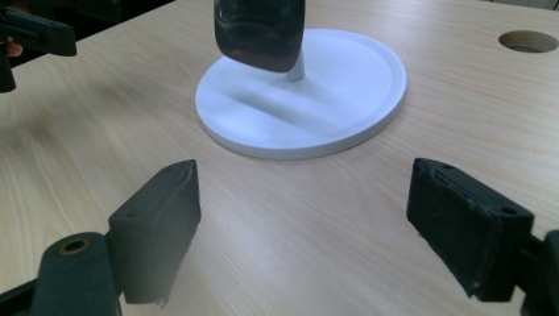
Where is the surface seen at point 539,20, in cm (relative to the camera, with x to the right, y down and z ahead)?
(29.1, -15.3, 31.9)

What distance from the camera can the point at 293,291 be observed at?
0.524 feet

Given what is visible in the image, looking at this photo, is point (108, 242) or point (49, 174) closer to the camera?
point (108, 242)

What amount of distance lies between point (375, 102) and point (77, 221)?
25.6 centimetres

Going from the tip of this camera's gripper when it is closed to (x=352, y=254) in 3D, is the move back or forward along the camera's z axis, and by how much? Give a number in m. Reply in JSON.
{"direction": "forward", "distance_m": 0.057}

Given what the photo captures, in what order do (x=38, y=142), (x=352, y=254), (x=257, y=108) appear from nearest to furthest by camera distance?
(x=352, y=254)
(x=257, y=108)
(x=38, y=142)

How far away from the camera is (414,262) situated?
161mm

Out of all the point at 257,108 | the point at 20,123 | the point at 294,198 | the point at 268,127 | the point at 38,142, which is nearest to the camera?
the point at 294,198

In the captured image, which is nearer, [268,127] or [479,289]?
[479,289]

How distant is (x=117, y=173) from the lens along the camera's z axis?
0.247 m

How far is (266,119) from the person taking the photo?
251 mm

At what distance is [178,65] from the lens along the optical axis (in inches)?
14.58

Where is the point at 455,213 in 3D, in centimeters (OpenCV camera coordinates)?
(4.7, 1.5, 7.6)

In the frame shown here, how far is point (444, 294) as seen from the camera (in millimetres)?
149

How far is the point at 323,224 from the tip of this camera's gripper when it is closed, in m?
0.084

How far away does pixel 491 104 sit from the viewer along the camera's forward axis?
0.239 meters

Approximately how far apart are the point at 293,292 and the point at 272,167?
0.311 ft

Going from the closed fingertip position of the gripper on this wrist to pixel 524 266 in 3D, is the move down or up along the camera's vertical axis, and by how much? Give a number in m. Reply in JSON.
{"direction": "down", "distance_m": 0.018}

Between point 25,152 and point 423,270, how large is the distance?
37.0 cm

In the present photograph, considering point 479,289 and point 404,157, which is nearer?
point 479,289

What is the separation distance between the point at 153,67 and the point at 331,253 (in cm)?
33.5

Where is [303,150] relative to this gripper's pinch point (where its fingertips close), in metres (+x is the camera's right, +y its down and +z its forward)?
(0.010, -0.012, 0.108)

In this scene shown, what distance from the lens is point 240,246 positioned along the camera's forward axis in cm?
18.3

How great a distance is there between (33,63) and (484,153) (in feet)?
1.995

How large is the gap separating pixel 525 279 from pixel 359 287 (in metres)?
0.104

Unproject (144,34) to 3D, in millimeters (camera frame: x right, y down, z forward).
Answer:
(-219, -200, 464)

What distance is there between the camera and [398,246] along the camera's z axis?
0.554 feet
